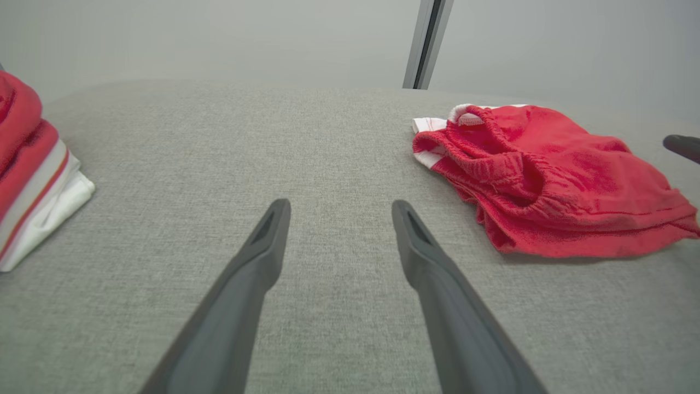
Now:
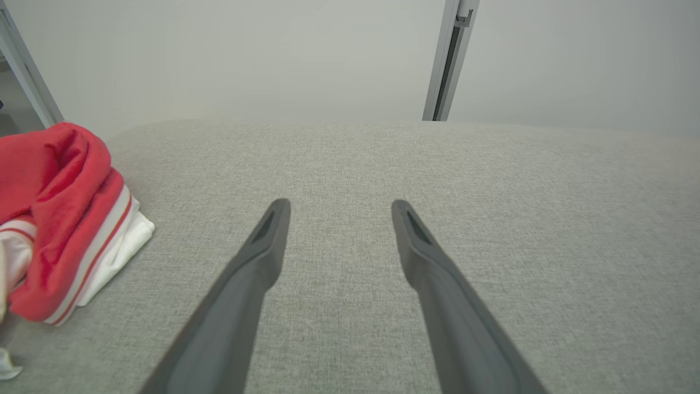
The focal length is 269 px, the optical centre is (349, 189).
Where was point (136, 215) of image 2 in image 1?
[75, 174]
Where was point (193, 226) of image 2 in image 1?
[139, 187]
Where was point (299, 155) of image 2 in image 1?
[265, 115]
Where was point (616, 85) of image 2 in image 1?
[594, 62]
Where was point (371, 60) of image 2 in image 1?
[349, 24]
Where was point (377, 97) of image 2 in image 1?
[356, 66]
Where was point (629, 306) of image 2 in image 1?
[600, 268]
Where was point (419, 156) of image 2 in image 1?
[394, 120]
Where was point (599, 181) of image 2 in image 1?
hidden
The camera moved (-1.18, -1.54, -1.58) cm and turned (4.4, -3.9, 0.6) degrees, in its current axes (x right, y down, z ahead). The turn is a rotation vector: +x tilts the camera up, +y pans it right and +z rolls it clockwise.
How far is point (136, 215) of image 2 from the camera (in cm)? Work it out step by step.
Match in image 1: (75, 174)
Lens distortion: too large to triangulate
Estimated depth ≈ 21.5 cm
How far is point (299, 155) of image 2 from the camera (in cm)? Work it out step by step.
Match in image 1: (265, 115)
Lens distortion: small
With the camera's turn undone = (265, 115) rotated by (-4.4, 3.9, -0.6) degrees = (285, 139)
Shift in y = 139 − 155 = -16 px
Pixels from centre = 139 − 189 = -50 px
Depth = (focal length × move down − pixels from centre × move ahead) / shift = (269 × (-1.54) − (-50) × (-1.58)) / (-16) = (-414.26 − 79) / (-16) = -493.26 / (-16) = 30.8 cm
